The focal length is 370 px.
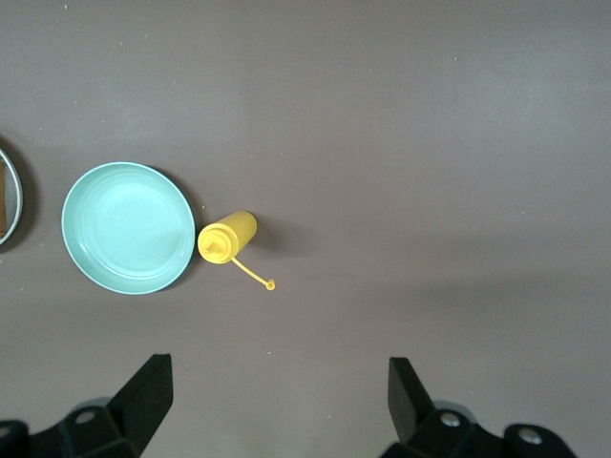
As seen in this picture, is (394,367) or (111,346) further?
(111,346)

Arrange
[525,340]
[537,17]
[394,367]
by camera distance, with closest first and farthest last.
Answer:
[394,367] → [537,17] → [525,340]

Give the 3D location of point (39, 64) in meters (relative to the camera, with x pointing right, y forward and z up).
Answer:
(-0.384, 0.524, 0.238)

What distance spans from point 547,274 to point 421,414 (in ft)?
1.830

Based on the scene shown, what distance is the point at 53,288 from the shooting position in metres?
0.587

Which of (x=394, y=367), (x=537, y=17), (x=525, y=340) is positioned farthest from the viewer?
(x=525, y=340)

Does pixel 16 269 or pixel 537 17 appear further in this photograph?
pixel 16 269

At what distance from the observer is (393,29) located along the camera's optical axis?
0.502 meters

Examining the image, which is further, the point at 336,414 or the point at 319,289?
the point at 336,414

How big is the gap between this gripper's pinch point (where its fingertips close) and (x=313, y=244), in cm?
40.0

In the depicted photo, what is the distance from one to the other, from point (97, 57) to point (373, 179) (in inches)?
16.96

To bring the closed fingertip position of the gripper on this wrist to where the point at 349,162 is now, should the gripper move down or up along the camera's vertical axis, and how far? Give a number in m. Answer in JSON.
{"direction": "up", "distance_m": 0.158}

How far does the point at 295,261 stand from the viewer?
56.7 cm

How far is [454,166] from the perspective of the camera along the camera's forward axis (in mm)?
534

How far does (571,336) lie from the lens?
0.578 m

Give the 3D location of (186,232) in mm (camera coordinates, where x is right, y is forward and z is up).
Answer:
(-181, 552, -3)

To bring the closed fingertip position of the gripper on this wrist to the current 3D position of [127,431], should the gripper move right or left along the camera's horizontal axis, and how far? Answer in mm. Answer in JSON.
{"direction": "left", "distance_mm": 45}

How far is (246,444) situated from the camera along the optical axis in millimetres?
632

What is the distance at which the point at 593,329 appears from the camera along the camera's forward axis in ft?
1.885

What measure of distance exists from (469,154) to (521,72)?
12.9 centimetres

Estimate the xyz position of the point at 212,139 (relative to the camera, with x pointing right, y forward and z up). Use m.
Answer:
(-0.139, 0.536, 0.132)

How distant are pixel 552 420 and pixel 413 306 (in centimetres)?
31.1

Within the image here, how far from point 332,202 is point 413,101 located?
18.3 cm

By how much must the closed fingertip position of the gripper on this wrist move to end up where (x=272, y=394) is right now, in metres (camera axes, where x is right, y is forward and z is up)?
(-0.048, 0.448, -0.213)

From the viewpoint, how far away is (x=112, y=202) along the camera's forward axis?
0.552 m

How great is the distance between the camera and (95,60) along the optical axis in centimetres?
52.0

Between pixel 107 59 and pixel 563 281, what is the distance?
0.750m
